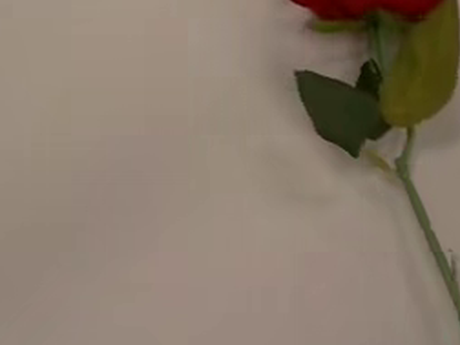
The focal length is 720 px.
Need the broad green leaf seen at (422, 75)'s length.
7.2 cm
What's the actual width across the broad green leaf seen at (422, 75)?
3.2 cm
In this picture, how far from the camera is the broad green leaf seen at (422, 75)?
37.3 cm
